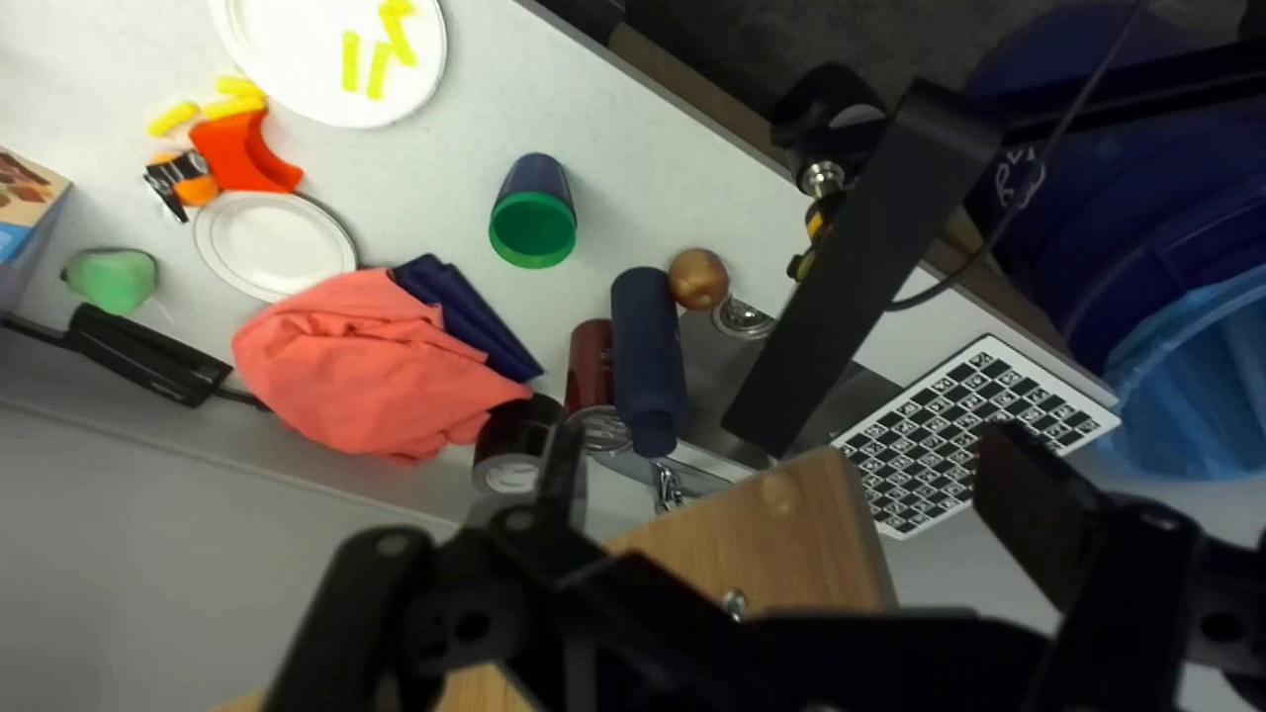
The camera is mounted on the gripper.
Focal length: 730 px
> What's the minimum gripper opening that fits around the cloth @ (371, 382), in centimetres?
Roughly 27.3 centimetres.
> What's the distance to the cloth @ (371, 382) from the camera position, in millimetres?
Roughly 866 millimetres.
